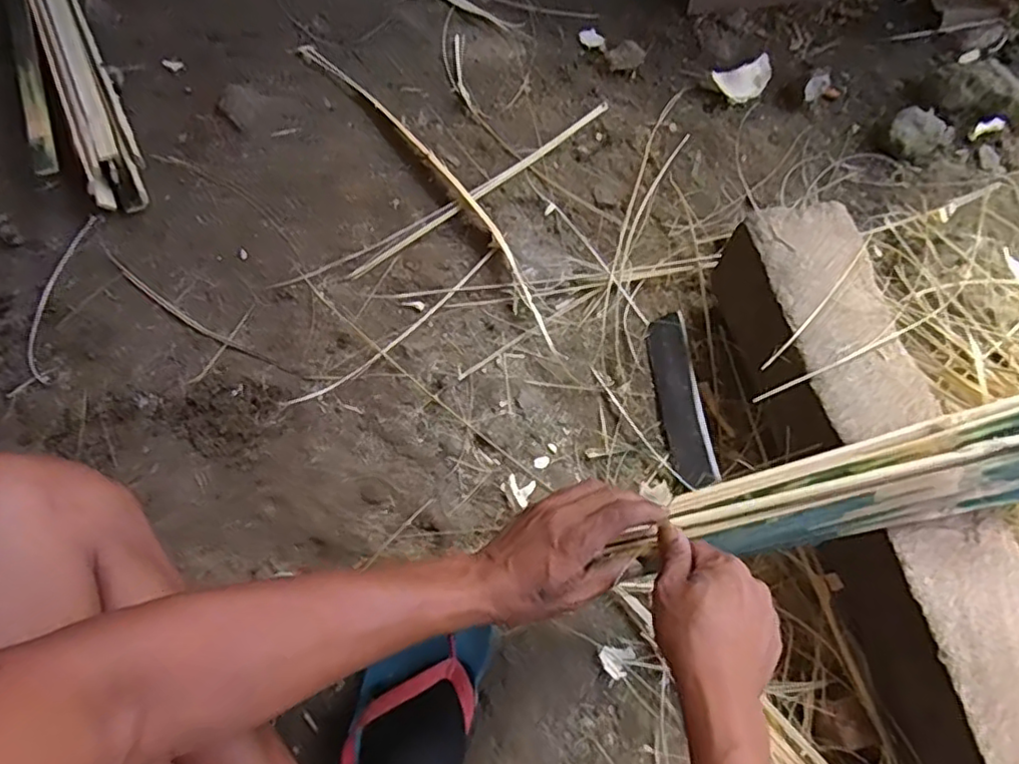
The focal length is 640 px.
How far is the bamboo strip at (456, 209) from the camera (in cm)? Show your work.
Endpoints: (349, 279), (607, 107)
Physical size: about 37.2 cm
Size in the image = sqrt((607 - 349)^2 + (279 - 107)^2) = 310 px
Depth = focal length * physical size / size in the image = 640 * 37.2 / 310 = 76.8 cm
